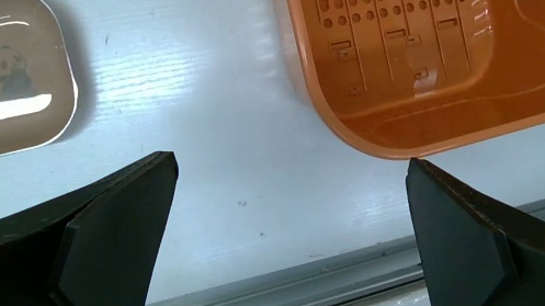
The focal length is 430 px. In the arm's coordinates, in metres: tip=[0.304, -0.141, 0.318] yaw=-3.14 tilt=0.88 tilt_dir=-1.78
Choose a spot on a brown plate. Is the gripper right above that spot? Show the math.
Brown plate: at (14, 81)
Spot straight below the gripper: (227, 123)
Error right in the image ≈ -0.195 m
Error up in the image ≈ 0.038 m
Image right, in the arm's axes = (cos(yaw), sin(yaw)) = (cos(-3.14), sin(-3.14)) = (-1.000, -0.002)
Image up, in the arm's axes = (-sin(yaw), cos(yaw)) = (0.002, -1.000)
Move = error right * image right + error up * image up = -0.195 * (-1.000, -0.002) + 0.038 * (0.002, -1.000) = (0.195, -0.038) m
Goal = tip + move = (0.304, -0.141) + (0.195, -0.038) = (0.499, -0.179) m
Length of the move = sqrt(0.195^2 + (-0.038)^2) = 0.199 m
Lined up (within 0.02 m)? 0.199 >= 0.02, so no
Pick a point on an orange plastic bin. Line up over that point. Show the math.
Orange plastic bin: at (455, 24)
Spot straight below the gripper: (227, 123)
Error right in the image ≈ 0.248 m
Error up in the image ≈ 0.111 m
Image right, in the arm's axes = (cos(yaw), sin(yaw)) = (cos(-3.14), sin(-3.14)) = (-1.000, -0.002)
Image up, in the arm's axes = (-sin(yaw), cos(yaw)) = (0.002, -1.000)
Move = error right * image right + error up * image up = 0.248 * (-1.000, -0.002) + 0.111 * (0.002, -1.000) = (-0.248, -0.111) m
Goal = tip + move = (0.304, -0.141) + (-0.248, -0.111) = (0.056, -0.252) m
Length of the move = sqrt((-0.248)^2 + (-0.111)^2) = 0.272 m
Lined up before moving (within 0.02 m)? 0.272 >= 0.02, so no
